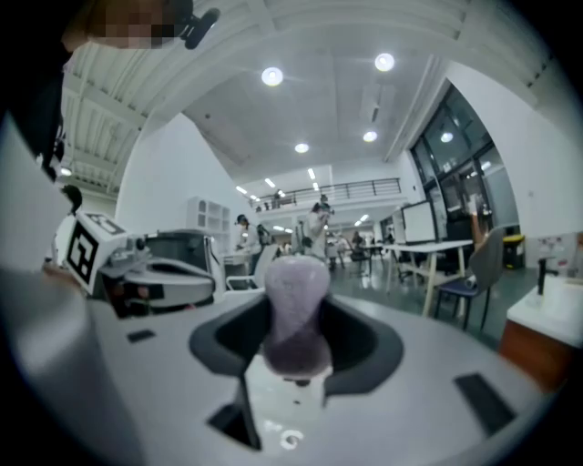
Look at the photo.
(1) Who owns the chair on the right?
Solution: I can't tell from the photo who owns that chair.
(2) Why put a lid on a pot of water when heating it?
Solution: A lid traps heat and steam, so the water boils faster.
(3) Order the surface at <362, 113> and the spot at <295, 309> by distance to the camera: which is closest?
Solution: The spot at <295, 309>
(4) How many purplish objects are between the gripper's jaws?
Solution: There is one purplish object between the jaws.
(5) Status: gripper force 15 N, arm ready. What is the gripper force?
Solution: The gripper force is 15 N.
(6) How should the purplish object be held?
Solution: Grip it gently but firmly around its narrower middle so it doesn't slip or get squashed.
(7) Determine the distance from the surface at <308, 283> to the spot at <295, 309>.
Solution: About 0.02m
